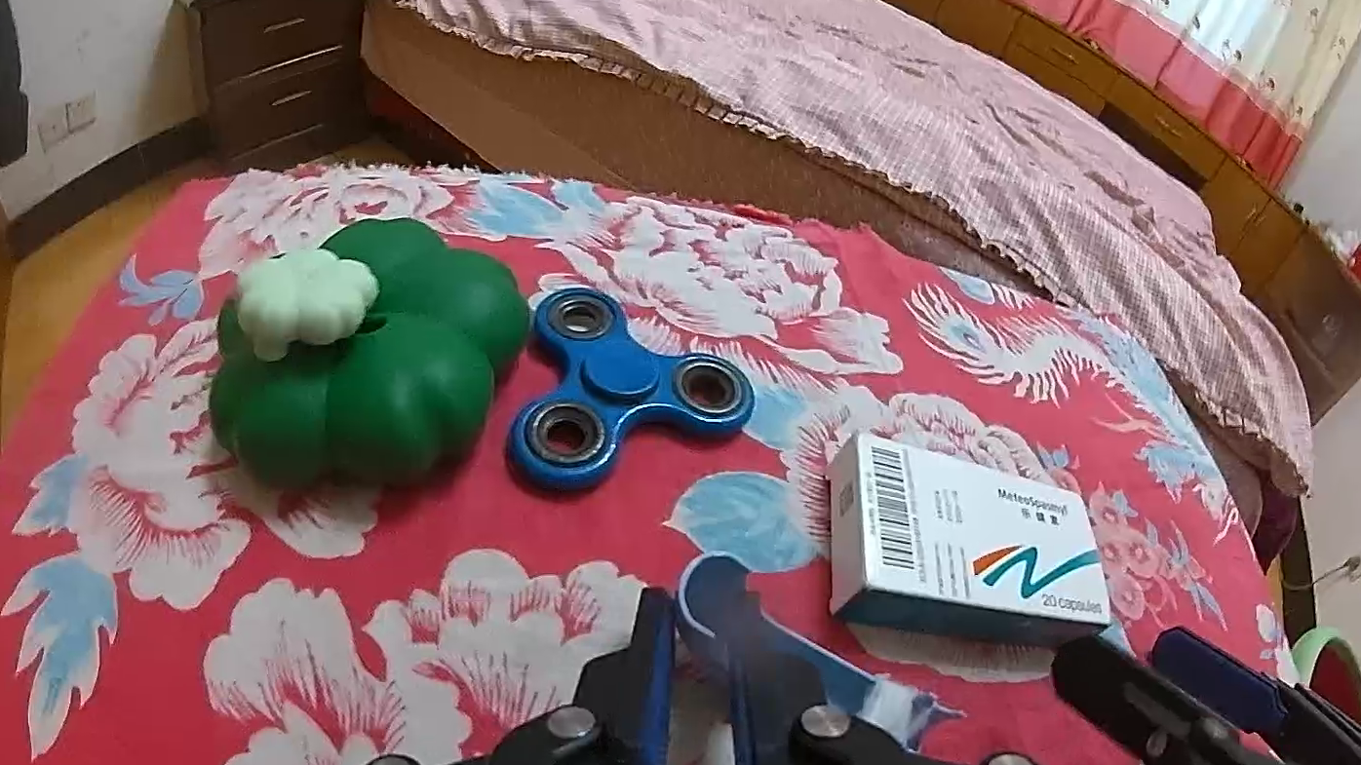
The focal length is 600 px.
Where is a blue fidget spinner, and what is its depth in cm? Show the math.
Pixel: (564, 439)
Edge pixels: (558, 386), (740, 427)
Apparent span = √((740 - 558)² + (427 - 386)²) = 187 px
Actual span ≈ 5.2 cm
Distance from the camera = focal length · actual span / apparent span = 600 · 5.2 / 187 = 16.7 cm
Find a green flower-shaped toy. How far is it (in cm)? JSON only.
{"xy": [364, 352], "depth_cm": 12.4}
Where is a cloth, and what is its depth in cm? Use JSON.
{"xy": [711, 18], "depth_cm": 73.6}
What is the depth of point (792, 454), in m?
0.176
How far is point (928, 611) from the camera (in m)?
0.139
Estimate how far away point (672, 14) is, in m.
0.730
